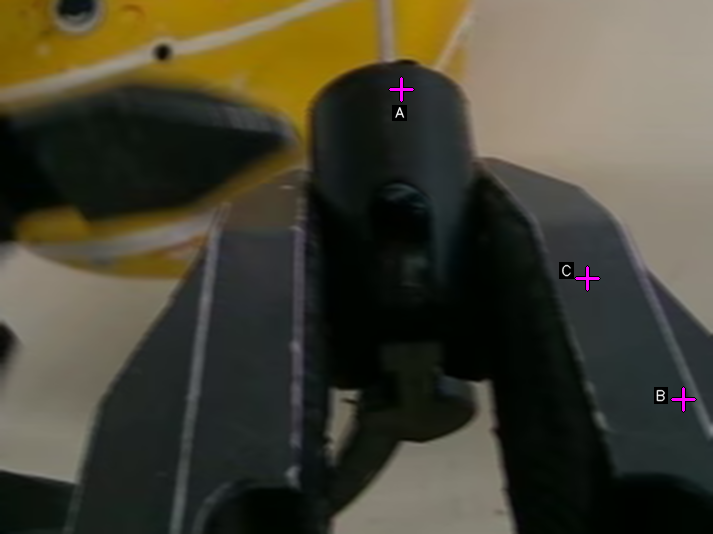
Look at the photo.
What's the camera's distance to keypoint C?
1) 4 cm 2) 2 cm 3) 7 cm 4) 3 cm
3) 7 cm
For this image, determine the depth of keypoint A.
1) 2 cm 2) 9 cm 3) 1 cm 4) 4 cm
2) 9 cm
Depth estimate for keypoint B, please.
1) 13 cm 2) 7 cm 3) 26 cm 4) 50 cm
2) 7 cm
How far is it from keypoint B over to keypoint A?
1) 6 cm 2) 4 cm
2) 4 cm
